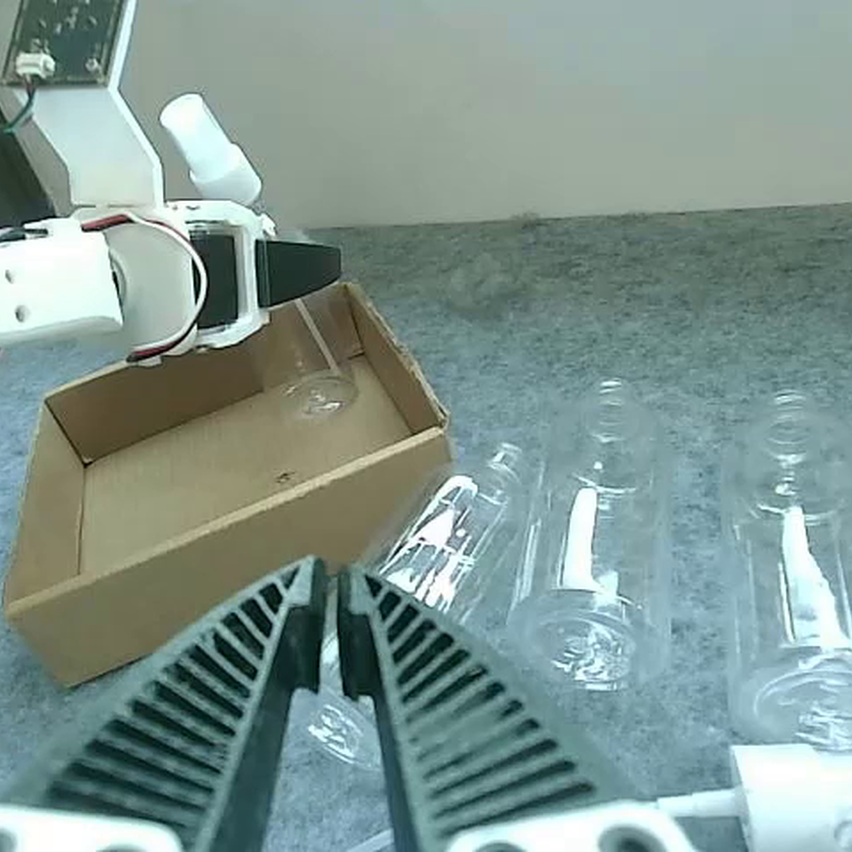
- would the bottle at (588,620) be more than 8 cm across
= no
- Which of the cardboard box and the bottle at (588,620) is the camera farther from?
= cardboard box
